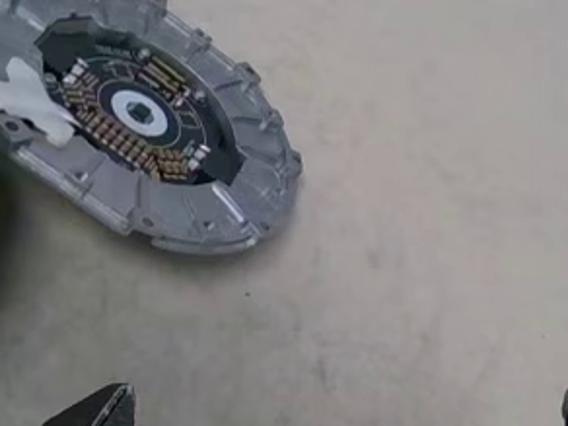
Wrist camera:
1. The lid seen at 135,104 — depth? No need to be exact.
roughly 172 mm
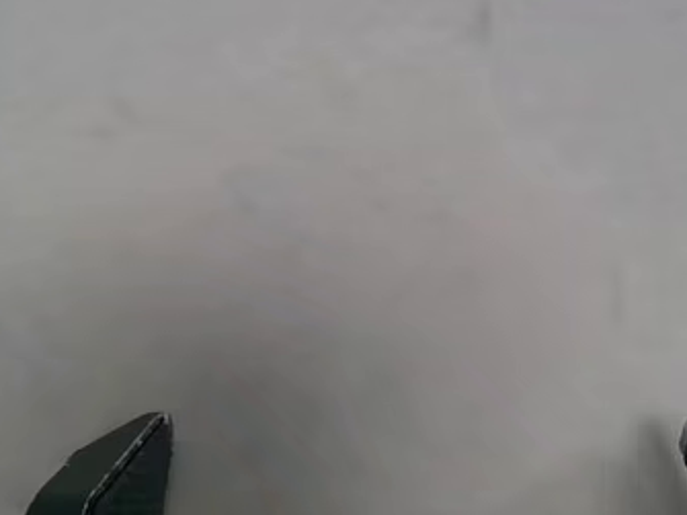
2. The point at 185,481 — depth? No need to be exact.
roughly 106 mm
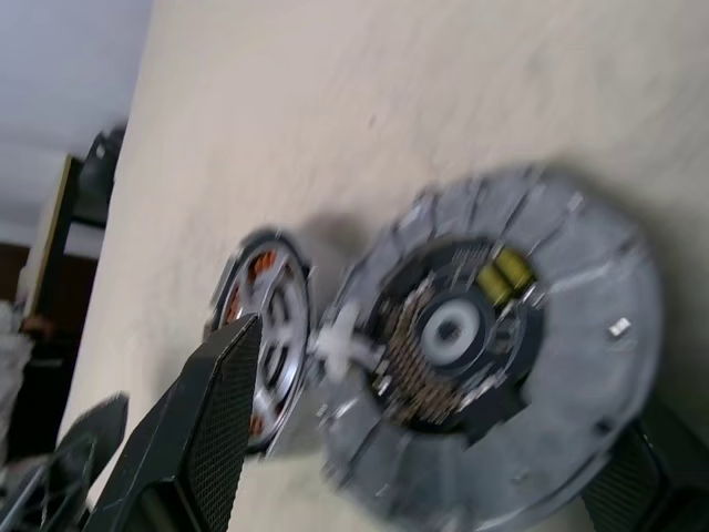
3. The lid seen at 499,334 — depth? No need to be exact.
roughly 93 mm
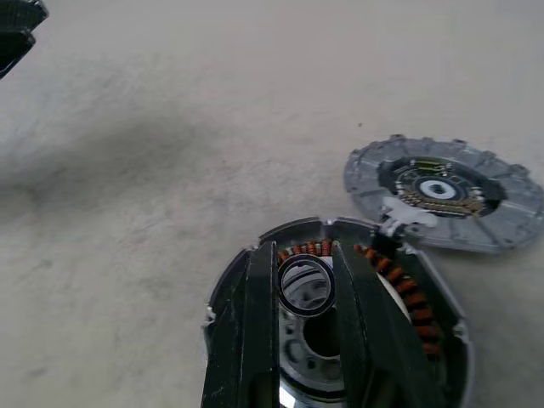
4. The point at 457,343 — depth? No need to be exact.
roughly 105 mm
